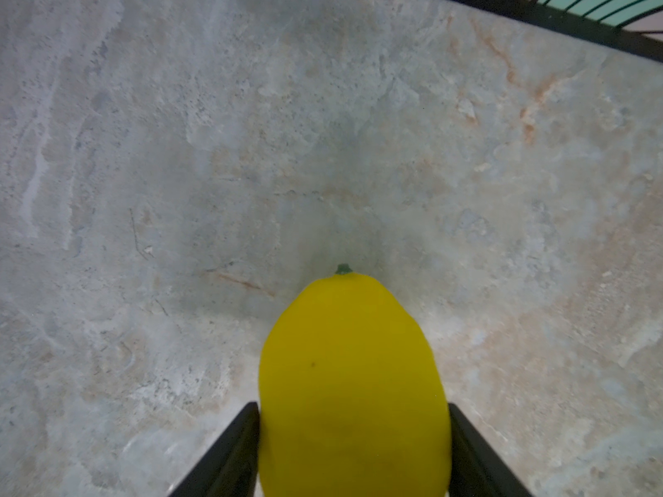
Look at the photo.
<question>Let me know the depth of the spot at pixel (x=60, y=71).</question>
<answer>about 13.0 centimeters</answer>
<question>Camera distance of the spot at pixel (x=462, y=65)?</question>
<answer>about 12.8 centimeters</answer>
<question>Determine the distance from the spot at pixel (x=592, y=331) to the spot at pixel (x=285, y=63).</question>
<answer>about 18.8 centimeters</answer>
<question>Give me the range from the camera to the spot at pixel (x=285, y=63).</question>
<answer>about 12.8 centimeters</answer>
